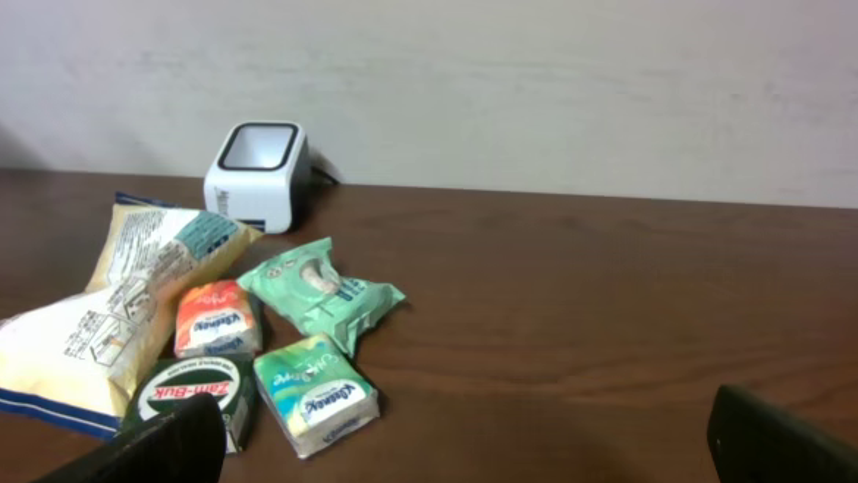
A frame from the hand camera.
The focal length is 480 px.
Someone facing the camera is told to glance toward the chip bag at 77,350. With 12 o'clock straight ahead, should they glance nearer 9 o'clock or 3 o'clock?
3 o'clock
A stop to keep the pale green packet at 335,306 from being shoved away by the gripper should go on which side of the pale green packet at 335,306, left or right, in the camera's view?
left
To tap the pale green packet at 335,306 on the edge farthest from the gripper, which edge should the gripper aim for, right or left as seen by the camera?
left
